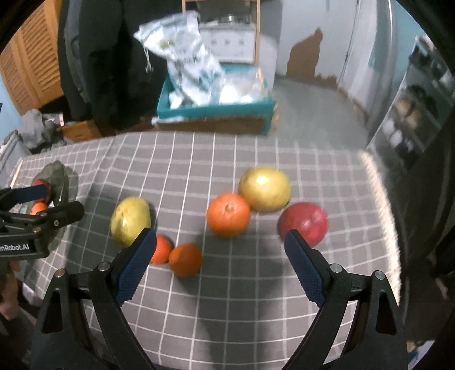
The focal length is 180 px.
> If you're looking at the yellow-green fruit @ (264,186) in the image and want to look at the small orange @ (185,258) next, which way do you shift your gaze, left or right?
left
> Setting something down next to the yellow-green fruit @ (264,186) but not between the small orange @ (185,258) and the yellow-green fruit @ (264,186), which side of the yellow-green fruit @ (264,186) should it go, right or left?
right
> Using column numbers that increase to the right, is the column of the large orange @ (228,213) the smaller number compared with the red fruit @ (307,217)?
yes
> If the large orange @ (228,213) were nudged slightly to the left in the image, would the gap between it and the red fruit @ (307,217) in the photo shrink?
no
